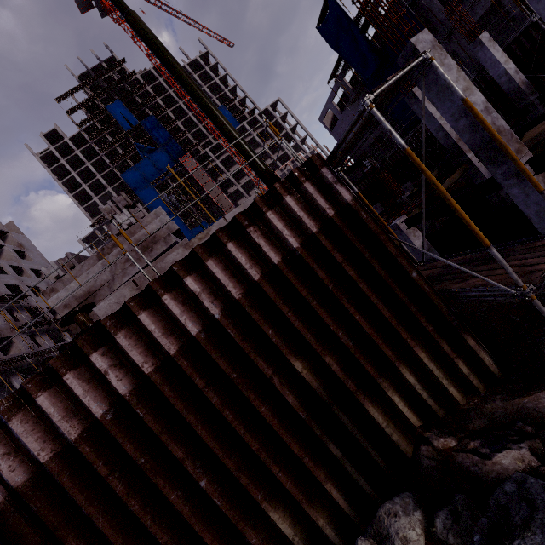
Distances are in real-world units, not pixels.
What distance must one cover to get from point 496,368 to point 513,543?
11.1 ft

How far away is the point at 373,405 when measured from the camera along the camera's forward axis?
5254 millimetres

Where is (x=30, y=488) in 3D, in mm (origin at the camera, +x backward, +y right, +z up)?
(-4312, -3834, -3416)

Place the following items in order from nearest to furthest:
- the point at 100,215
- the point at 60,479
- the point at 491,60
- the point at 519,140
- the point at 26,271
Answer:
1. the point at 60,479
2. the point at 519,140
3. the point at 491,60
4. the point at 26,271
5. the point at 100,215

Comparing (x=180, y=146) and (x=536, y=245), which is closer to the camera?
(x=536, y=245)

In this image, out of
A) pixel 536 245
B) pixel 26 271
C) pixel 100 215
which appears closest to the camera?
pixel 536 245

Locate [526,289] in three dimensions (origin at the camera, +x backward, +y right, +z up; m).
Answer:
(-4.36, 4.07, -0.28)

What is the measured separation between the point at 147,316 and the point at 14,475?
309cm

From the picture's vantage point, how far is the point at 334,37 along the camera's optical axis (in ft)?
95.5

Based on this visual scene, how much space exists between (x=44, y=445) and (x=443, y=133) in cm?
1707

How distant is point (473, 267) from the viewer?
605 centimetres

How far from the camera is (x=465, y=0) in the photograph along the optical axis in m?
21.0

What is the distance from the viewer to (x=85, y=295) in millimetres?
7602

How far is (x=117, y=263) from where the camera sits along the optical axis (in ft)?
25.6

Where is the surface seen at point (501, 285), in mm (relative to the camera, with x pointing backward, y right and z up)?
(-4641, 3908, -225)

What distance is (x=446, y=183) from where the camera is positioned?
41.2 feet

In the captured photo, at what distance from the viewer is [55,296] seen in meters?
7.51

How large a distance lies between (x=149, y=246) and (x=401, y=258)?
22.0ft

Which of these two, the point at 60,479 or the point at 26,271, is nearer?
the point at 60,479

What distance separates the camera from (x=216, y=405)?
15.8 ft

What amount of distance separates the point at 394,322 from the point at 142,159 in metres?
75.8

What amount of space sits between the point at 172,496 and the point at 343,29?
3779cm

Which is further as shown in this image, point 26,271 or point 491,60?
point 26,271
